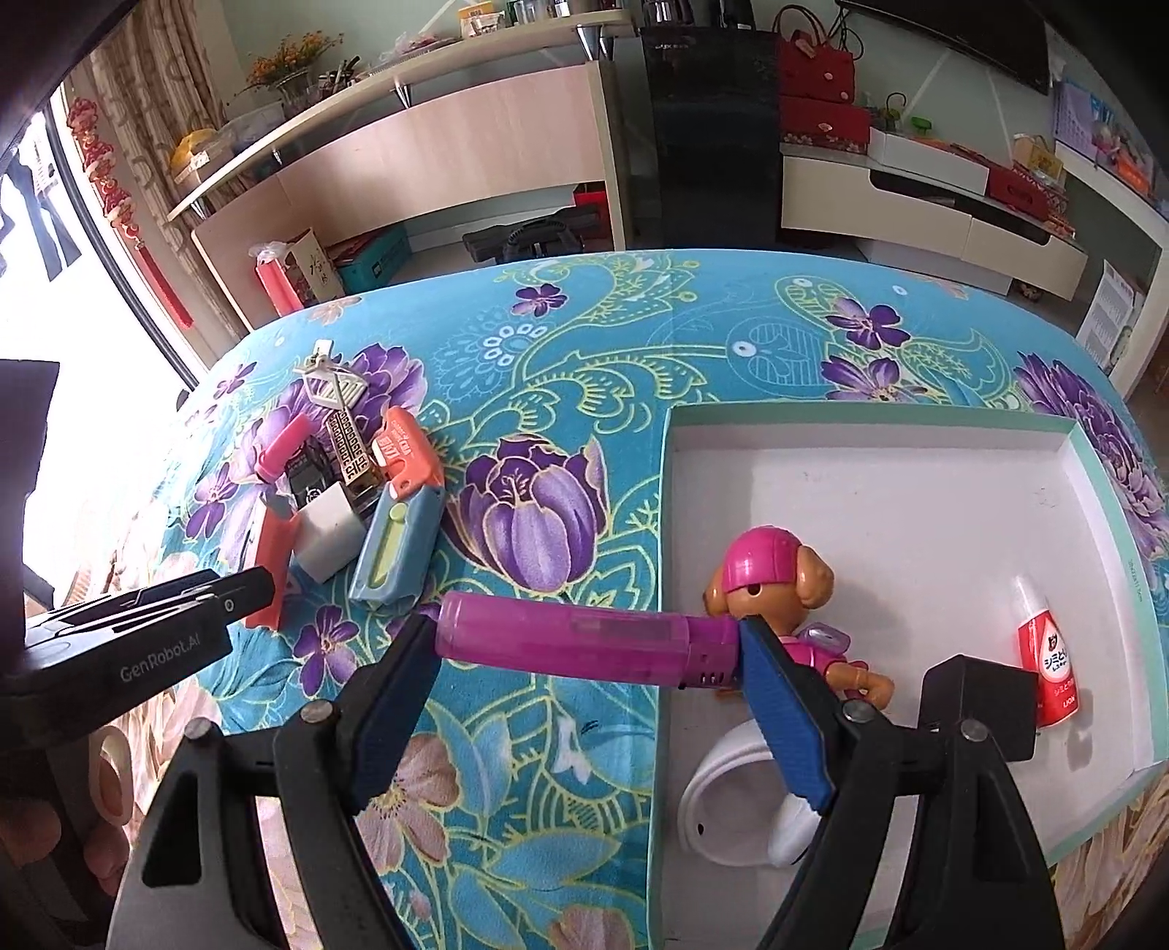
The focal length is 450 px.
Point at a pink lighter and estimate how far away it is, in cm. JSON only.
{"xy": [549, 638], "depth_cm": 10.8}
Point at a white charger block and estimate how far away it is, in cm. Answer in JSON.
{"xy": [330, 536], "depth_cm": 21.1}
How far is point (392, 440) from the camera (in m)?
0.241
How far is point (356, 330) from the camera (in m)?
0.368
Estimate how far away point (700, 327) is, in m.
0.276
